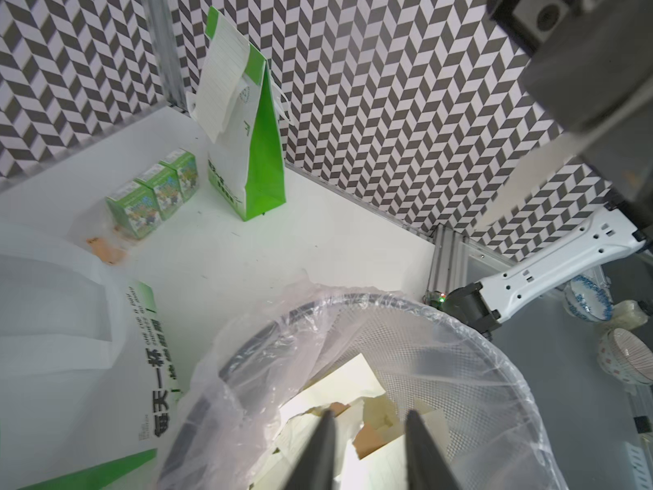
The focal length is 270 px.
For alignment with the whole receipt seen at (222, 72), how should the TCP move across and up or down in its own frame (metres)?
0.186 m to the left, 0.136 m up
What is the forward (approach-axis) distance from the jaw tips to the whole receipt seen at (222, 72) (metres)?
0.382 m
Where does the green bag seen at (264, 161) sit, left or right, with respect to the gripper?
left
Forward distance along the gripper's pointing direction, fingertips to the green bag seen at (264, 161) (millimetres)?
417 mm
